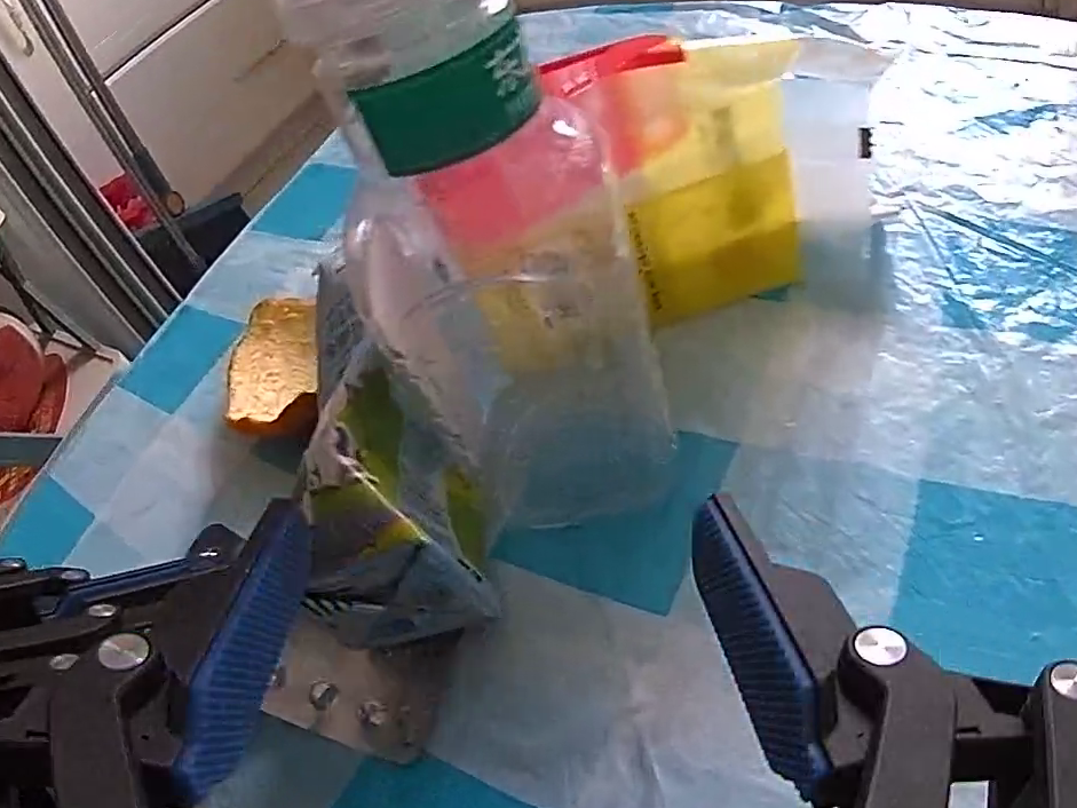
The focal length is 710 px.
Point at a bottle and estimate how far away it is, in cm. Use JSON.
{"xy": [485, 243], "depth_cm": 13.0}
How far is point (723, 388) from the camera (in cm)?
20.6
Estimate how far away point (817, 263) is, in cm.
21.3
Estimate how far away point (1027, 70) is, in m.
0.252
